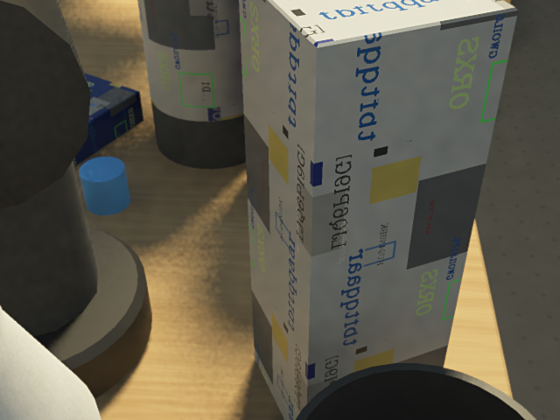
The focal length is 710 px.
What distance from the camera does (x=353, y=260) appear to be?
0.258 metres

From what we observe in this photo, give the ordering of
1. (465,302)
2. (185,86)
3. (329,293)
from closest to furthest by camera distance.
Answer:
1. (329,293)
2. (465,302)
3. (185,86)

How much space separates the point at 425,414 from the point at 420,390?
0.53 inches

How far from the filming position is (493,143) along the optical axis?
5.399 feet

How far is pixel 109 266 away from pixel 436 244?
0.616ft

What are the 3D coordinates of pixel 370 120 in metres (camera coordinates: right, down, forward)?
(0.028, -0.028, 0.223)

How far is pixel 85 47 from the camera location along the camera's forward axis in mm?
674

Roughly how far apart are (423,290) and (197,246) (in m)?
0.196

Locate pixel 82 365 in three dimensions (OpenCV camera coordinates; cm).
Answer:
(-9.3, 7.3, 33.5)

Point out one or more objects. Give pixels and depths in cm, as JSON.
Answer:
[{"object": "cap", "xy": [105, 185], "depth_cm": 45.8}]

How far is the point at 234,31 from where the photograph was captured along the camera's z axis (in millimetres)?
455

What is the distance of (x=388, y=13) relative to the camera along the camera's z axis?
0.217m

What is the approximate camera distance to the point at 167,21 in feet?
1.474

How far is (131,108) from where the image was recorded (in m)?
0.549

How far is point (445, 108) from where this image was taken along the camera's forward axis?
0.232 m

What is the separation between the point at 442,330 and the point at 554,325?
3.234 ft

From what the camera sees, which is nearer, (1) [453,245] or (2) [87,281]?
(1) [453,245]

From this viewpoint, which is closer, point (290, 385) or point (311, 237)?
point (311, 237)
